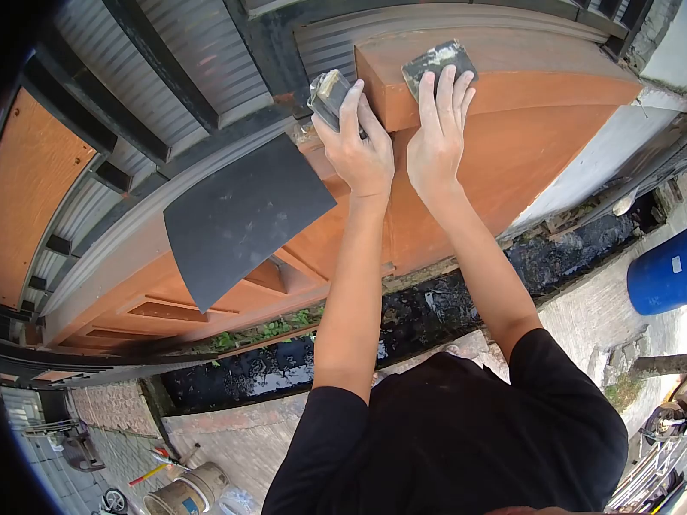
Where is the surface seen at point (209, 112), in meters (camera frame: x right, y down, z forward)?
(-0.191, -0.195, 0.289)

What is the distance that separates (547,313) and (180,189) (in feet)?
5.810

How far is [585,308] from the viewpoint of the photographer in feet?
3.680

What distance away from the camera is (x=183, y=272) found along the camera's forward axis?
0.384 meters

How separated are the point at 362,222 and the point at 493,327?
25.6cm

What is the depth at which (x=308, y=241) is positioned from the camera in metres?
0.667

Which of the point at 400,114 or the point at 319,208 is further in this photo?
the point at 319,208

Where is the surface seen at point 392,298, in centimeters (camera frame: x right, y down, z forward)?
(33.0, 27.4, 174.5)

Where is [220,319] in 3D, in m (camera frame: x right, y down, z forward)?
(-0.596, 0.294, 1.151)

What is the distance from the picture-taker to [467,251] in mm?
345

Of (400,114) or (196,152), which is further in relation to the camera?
(196,152)

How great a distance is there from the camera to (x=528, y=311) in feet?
1.061

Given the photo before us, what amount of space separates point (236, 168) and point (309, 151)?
13.4 cm

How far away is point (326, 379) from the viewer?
316 millimetres

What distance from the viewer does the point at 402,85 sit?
237mm

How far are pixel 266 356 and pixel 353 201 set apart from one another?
1.722 metres

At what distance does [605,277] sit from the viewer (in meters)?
1.061

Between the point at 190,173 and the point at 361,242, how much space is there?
314 millimetres

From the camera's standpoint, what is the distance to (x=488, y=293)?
34.3 centimetres

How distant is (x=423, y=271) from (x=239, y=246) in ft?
4.374
